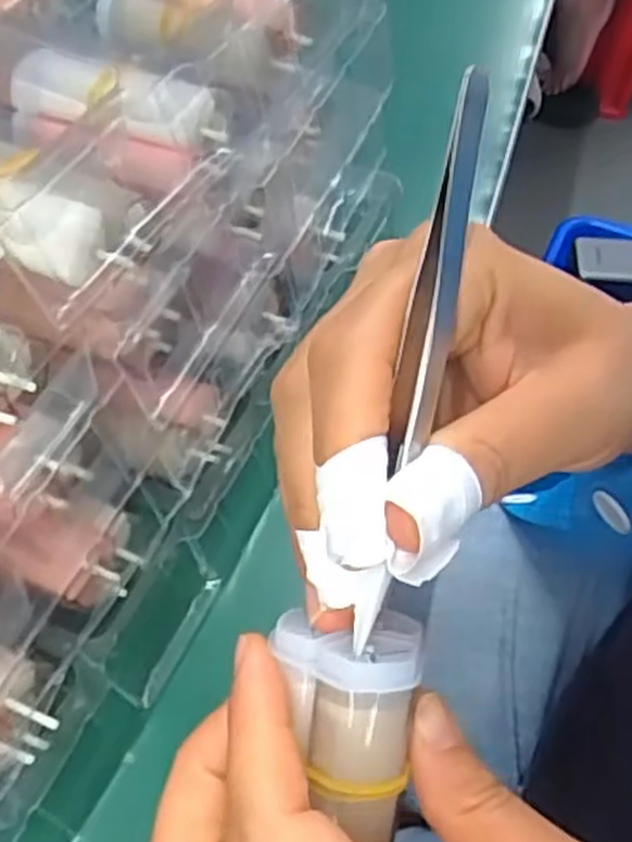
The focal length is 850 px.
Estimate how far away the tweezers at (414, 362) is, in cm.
18.0
